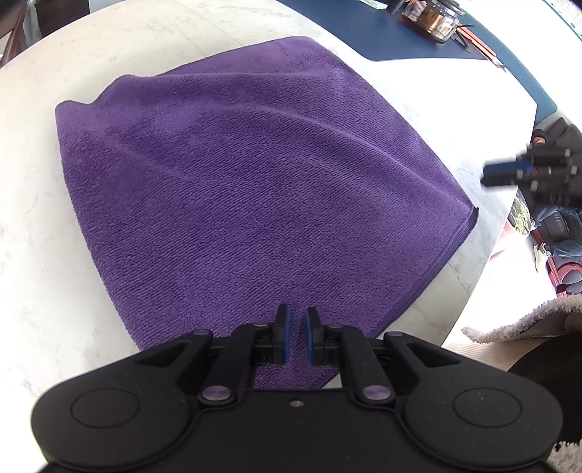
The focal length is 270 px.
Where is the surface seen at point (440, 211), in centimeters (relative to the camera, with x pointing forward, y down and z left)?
(23.9, -3.6, -13.7)

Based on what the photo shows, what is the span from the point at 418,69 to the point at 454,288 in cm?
37.7

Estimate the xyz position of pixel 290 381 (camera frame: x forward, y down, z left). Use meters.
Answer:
(0.149, 0.080, 0.006)

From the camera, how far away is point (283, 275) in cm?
17.1

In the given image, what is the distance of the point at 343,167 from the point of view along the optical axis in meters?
0.22

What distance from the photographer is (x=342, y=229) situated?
19.5 cm

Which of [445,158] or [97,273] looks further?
[445,158]

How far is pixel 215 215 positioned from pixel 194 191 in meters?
0.02

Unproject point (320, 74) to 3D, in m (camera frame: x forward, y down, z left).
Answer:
(0.258, -0.193, -0.022)

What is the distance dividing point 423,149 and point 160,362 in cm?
30.2

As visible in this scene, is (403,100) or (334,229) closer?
(334,229)

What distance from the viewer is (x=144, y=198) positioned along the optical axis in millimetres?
158

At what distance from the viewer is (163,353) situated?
0.07 metres

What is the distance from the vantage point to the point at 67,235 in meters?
0.14

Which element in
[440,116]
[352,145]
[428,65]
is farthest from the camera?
[428,65]

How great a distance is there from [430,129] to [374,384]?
332 millimetres

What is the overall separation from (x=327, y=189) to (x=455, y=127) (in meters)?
0.28

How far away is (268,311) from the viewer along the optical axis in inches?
6.33

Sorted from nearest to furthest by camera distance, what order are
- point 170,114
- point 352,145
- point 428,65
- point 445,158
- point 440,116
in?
point 170,114 < point 352,145 < point 445,158 < point 440,116 < point 428,65

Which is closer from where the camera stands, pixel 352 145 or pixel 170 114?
pixel 170 114

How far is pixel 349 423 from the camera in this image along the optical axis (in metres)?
0.05

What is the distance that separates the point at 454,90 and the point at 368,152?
0.35 m

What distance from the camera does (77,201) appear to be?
0.460ft
